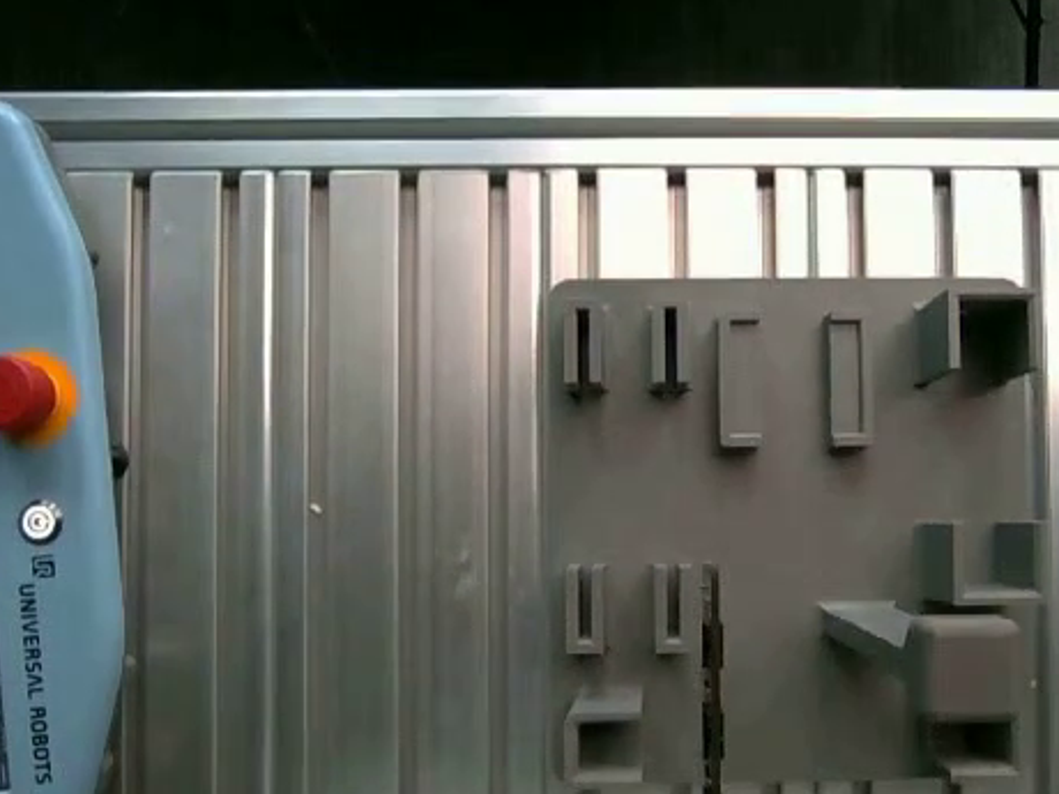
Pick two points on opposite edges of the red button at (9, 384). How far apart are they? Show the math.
Real span ≈ 2.9 cm
Edge pixels: (9, 355), (9, 433)
Span in pixels = 433 - 355 = 78 px
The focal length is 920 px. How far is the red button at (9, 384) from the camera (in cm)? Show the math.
Distance = focal length · real span / span in pixels = 920 · 2.9 / 78 = 34.2 cm
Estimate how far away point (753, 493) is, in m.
0.39
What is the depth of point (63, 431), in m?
0.35
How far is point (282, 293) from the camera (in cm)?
39.8
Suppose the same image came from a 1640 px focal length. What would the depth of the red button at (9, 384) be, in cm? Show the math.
Distance = focal length · real span / span in pixels = 1640 · 2.9 / 78 = 61.0 cm
